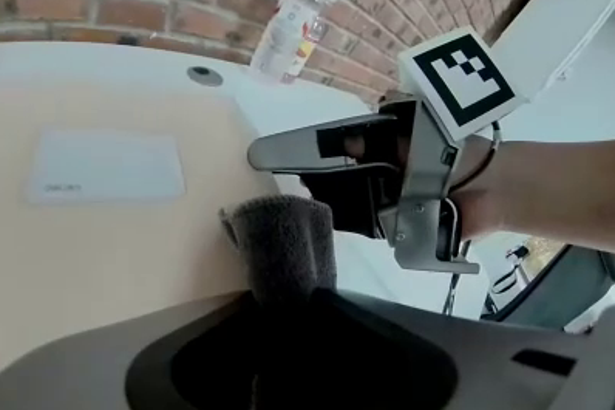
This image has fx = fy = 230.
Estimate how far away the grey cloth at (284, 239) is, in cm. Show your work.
True size ≈ 4.6 cm
Edge pixels: (270, 197), (304, 300)
Size in pixels = √((304 - 270)² + (300 - 197)²) = 108 px
Depth = focal length · true size / size in pixels = 230 · 4.6 / 108 = 9.8 cm
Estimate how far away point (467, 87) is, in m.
0.115
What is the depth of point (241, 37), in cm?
40.0
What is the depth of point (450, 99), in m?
0.117
